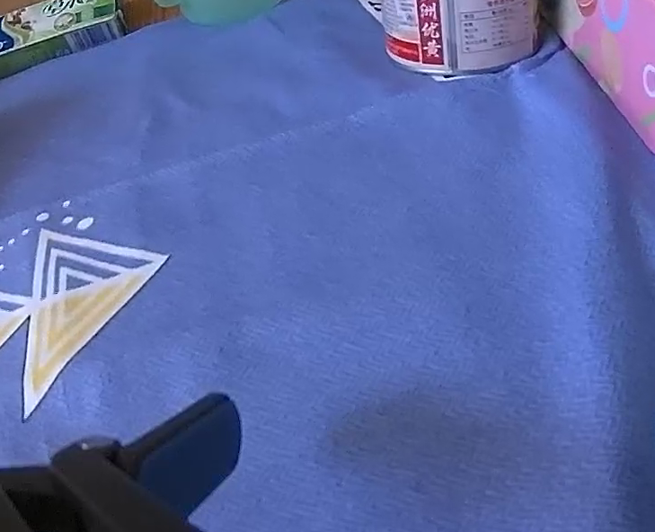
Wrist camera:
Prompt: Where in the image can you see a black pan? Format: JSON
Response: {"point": null}

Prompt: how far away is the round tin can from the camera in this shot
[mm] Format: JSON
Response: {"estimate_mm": 271}

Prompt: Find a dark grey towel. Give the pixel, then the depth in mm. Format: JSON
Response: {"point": null, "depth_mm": null}

